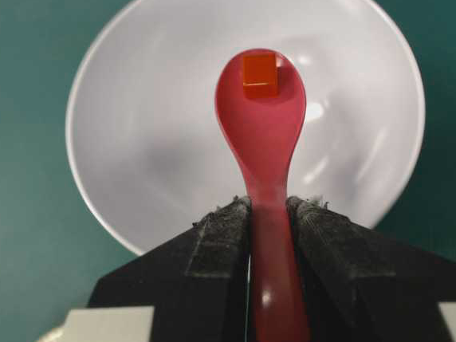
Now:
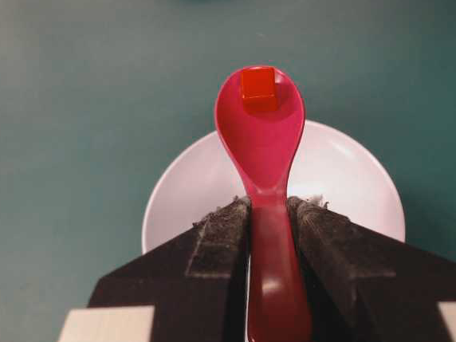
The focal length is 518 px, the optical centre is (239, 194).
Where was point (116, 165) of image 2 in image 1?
[47, 40]
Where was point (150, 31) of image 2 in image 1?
out of view
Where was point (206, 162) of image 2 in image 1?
[155, 27]
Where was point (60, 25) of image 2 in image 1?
out of view
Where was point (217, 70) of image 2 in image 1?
out of view
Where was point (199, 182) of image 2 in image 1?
[148, 55]
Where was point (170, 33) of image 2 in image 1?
out of view
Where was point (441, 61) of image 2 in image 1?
out of view
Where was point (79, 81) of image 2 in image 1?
out of view
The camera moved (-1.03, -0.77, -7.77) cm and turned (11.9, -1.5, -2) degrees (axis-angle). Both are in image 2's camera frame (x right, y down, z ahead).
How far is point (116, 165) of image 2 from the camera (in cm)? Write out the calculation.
Match in image 1: (47, 40)
Lens distortion: small
With the camera's turn undone = (47, 40) rotated by (-11.9, 1.5, 2) degrees = (73, 147)
Shift in x = 73 - 116 = -43 px
Pixels from centre = 73 - 239 = -166 px
Depth = (focal length × move right - pixels from centre × move ahead) / shift = (518 × (-1.03) - (-166) × (-7.77)) / (-43) = (-533.54 - 1289.82) / (-43) = -1823.36 / (-43) = 42.4 cm
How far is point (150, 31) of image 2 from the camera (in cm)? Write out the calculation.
Match in image 1: out of view, so can't triangulate
Depth by eye ≈ 50.0 cm
